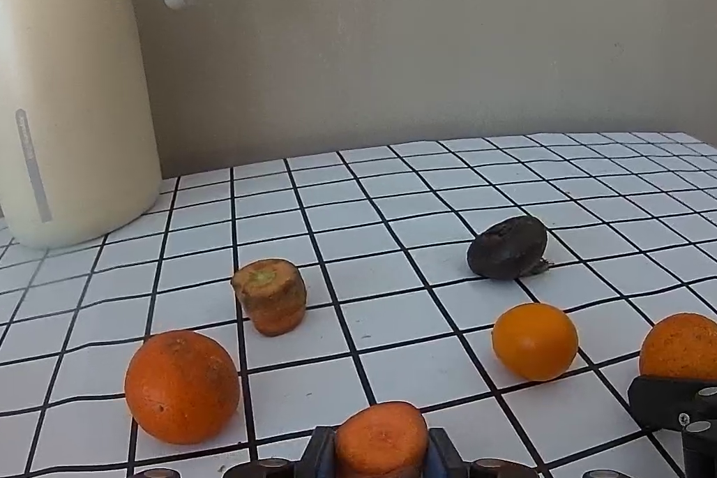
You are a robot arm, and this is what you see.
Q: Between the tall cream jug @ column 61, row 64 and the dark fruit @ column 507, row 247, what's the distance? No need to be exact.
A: 29 centimetres.
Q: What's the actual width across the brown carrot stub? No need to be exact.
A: 3 centimetres.
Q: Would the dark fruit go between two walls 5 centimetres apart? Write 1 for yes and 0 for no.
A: 1
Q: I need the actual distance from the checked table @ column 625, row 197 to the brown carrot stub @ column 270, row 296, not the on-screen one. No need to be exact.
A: 28 centimetres.
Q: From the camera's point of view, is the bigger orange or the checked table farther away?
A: The checked table.
